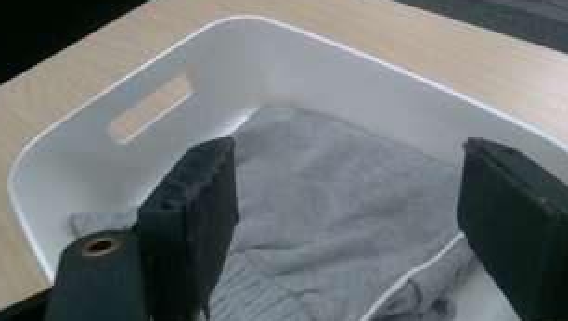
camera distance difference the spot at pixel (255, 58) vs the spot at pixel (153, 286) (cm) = 25.6
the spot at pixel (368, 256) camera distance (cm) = 22.4
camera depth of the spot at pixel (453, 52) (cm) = 37.6
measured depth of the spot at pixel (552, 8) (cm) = 139.0
